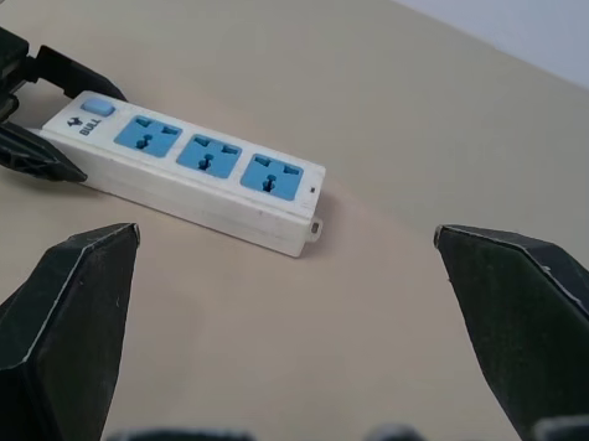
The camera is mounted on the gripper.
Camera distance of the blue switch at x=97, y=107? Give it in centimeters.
32.2 centimeters
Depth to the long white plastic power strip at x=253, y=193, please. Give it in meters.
0.297 meters
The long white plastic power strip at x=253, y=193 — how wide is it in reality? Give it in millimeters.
62 millimeters
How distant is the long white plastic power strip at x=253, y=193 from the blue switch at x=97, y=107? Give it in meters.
0.119 meters
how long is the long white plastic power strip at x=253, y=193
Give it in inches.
6.8 inches
